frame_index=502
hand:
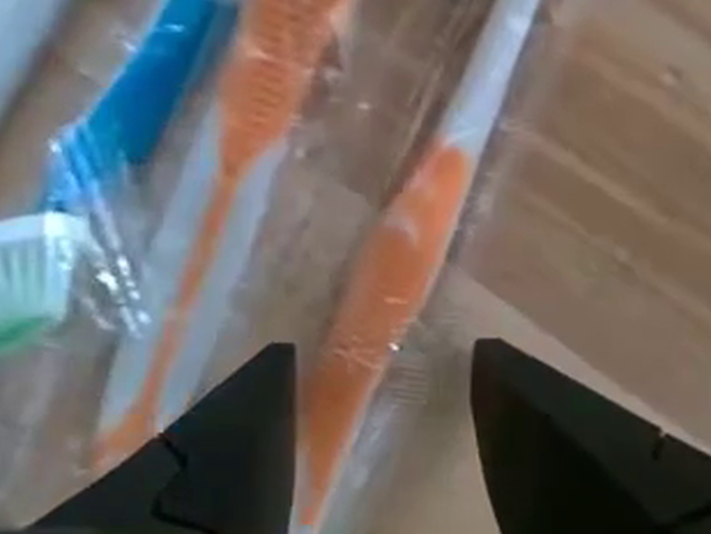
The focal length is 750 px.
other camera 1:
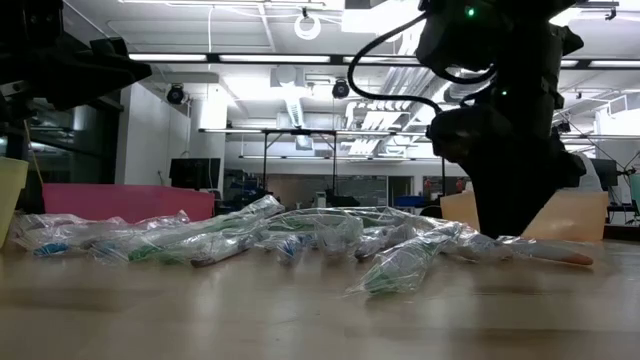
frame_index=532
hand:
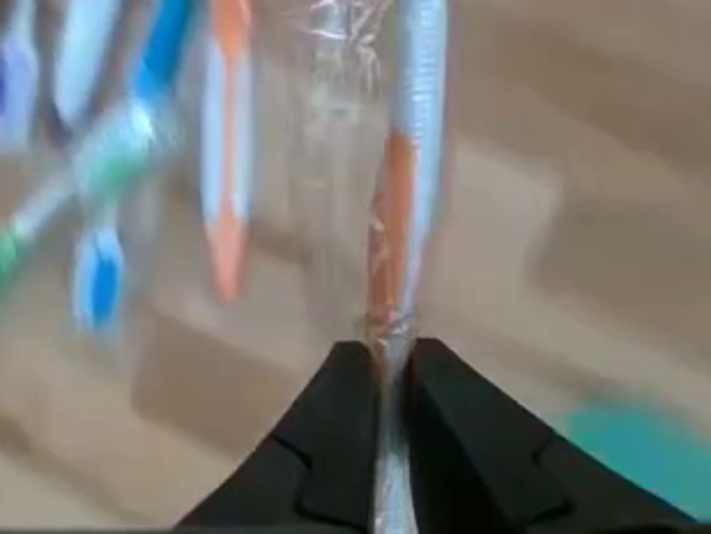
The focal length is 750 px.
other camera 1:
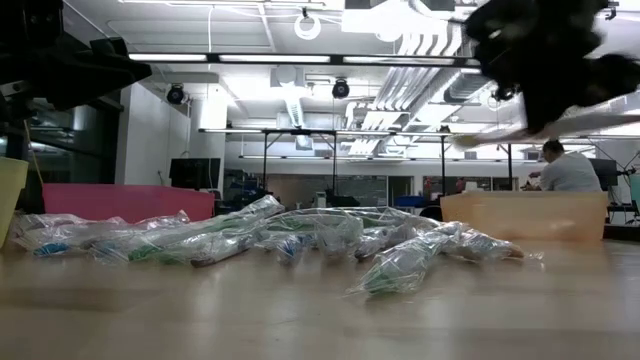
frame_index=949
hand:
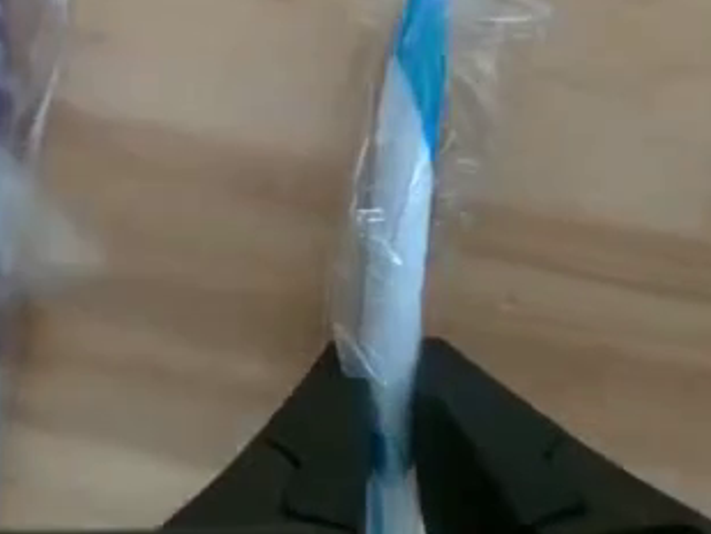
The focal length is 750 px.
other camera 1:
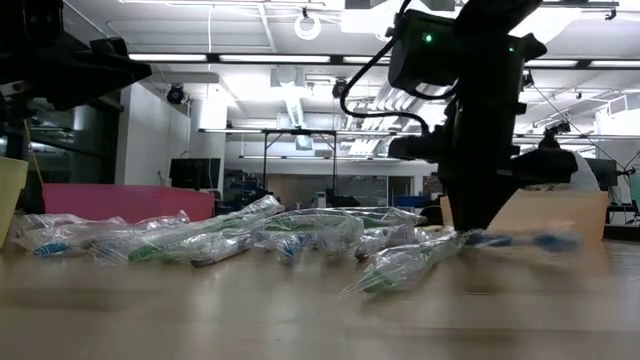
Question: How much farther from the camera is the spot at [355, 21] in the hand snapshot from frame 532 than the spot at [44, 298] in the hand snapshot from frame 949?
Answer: 8.3 cm

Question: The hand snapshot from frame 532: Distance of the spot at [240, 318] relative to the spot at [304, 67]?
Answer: About 8.1 cm

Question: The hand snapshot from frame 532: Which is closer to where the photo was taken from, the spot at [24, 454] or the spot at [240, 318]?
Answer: The spot at [240, 318]

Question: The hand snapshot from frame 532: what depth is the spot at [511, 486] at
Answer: About 6.5 cm

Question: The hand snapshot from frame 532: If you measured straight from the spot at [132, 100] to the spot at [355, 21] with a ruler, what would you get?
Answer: About 7.2 cm

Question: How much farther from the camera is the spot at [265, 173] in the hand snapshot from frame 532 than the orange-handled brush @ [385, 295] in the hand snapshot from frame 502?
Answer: 10.7 cm

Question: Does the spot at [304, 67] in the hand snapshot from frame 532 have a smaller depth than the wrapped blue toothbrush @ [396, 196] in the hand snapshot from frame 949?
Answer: No

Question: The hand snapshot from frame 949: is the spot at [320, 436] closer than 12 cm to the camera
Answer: Yes

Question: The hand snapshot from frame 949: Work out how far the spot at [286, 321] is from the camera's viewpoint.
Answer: About 11.6 cm

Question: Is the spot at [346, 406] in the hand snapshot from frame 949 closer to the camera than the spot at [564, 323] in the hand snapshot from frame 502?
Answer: Yes

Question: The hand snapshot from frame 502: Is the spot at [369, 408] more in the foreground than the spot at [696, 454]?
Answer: No

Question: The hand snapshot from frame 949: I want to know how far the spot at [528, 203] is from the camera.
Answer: About 10.8 cm

